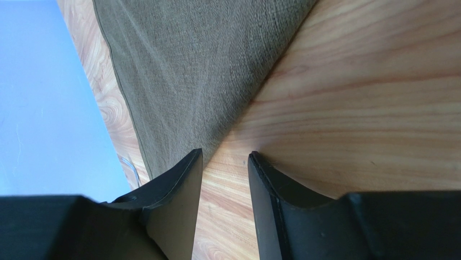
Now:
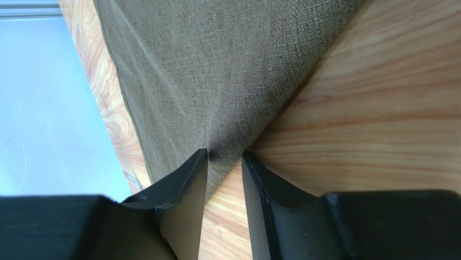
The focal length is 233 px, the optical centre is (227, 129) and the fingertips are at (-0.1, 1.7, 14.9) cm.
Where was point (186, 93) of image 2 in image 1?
[177, 71]
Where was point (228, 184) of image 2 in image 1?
[216, 159]
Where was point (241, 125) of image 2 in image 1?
[227, 96]
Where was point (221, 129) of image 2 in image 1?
[208, 102]
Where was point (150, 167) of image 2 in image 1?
[143, 148]
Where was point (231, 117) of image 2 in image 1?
[217, 89]
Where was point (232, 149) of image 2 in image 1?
[219, 121]
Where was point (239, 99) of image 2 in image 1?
[224, 71]
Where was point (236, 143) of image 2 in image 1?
[222, 116]
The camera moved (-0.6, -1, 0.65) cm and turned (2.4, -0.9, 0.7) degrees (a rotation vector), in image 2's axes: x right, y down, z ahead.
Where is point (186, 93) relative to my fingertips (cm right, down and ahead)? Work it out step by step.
Same point in image 1: (177, 71)
Lens distortion: small
With the camera's turn undone = (177, 71) rotated by (-2.4, 0.9, -0.7) degrees = (181, 82)
Disparity in y = 82 − 93 = -11 px
Pixels from centre = 82 − 129 = -47 px
Depth = (focal length × move down − pixels from centre × move ahead) ÷ disparity = (233 × (-1) − (-47) × 0.65) ÷ (-11) = (-233 − (-30.55)) ÷ (-11) = -202.45 ÷ (-11) = 18.4 cm
Right of the camera = (x − centre x) × depth ÷ focal length = (186 − 227) × 18.4 ÷ 233 = -3.2 cm
Down from the camera = (y − centre y) × depth ÷ focal length = (93 − 129) × 18.4 ÷ 233 = -2.8 cm
From the fingertips = (right, down, depth) − fingertips = (-3.2, -2.8, 18.4) − (-0.1, 1.7, 14.9) = (-3.1, -4.5, 3.5) cm
Between the fingers? no
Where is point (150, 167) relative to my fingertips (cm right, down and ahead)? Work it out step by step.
Same point in image 1: (143, 148)
Lens distortion: small
With the camera's turn undone = (143, 148) rotated by (-2.4, 0.9, -0.7) degrees = (147, 159)
Disparity in y = 159 − 167 = -8 px, too small to triangulate
Estimated depth ≈ 34.6 cm
Right of the camera = (x − centre x) × depth ÷ focal length = (150 − 227) × 34.6 ÷ 233 = -11.4 cm
Down from the camera = (y − centre y) × depth ÷ focal length = (167 − 129) × 34.6 ÷ 233 = 5.6 cm
From the fingertips = (right, down, depth) − fingertips = (-11.4, 5.6, 34.6) − (-0.1, 1.7, 14.9) = (-11.3, 3.9, 19.7) cm
Between the fingers? no
